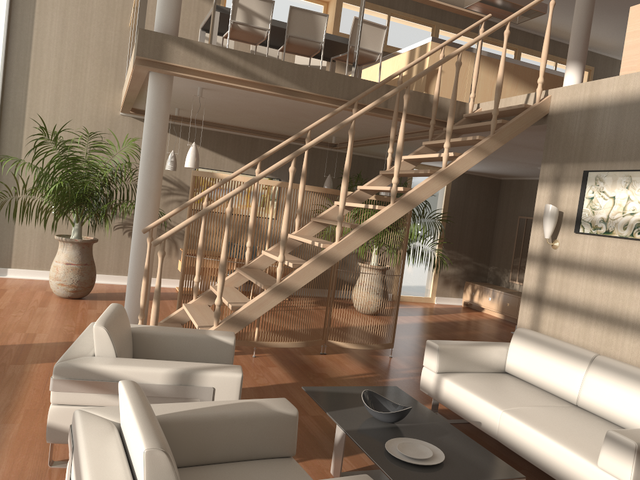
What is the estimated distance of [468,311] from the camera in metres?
9.49

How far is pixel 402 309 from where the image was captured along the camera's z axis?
8.81 m

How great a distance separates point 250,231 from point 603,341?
9.52 feet

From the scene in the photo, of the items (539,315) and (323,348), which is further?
(323,348)

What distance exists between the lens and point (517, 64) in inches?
279

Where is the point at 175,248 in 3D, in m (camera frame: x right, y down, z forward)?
(-2.13, 0.12, 8.16)

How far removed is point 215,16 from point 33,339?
145 inches

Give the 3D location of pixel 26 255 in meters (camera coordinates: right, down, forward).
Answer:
(-3.94, 0.21, 7.45)

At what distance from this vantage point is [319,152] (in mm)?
8822

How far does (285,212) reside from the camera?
3968 mm

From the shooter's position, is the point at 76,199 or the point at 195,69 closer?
the point at 195,69

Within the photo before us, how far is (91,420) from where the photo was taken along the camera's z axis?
2.02 m

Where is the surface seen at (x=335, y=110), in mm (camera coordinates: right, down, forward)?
(144, -1174, 5018)

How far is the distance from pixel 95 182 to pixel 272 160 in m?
2.83

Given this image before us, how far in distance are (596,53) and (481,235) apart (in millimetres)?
4284

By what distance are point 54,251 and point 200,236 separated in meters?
3.89

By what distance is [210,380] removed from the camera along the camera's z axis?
9.03 ft

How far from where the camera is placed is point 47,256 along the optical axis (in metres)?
7.54

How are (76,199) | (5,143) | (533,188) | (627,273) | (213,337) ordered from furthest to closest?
(533,188) > (5,143) > (76,199) > (627,273) > (213,337)

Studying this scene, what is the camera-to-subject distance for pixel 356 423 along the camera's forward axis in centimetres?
306

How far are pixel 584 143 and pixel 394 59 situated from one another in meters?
3.63

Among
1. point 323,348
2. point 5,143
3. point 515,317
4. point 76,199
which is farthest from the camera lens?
point 515,317

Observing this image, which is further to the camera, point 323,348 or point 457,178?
point 457,178
